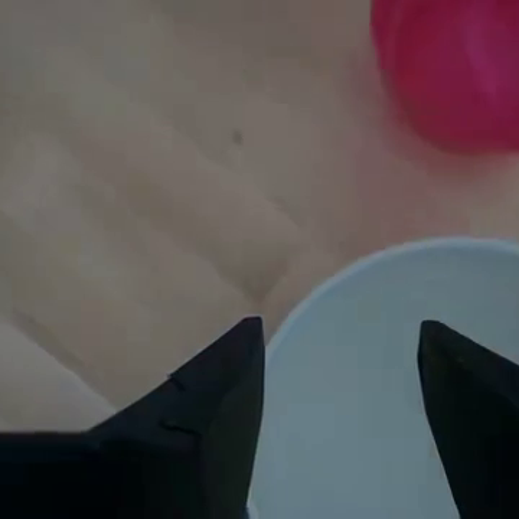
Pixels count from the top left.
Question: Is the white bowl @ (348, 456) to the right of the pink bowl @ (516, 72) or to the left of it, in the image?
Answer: left

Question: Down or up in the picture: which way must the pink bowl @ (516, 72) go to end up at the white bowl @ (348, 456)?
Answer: down

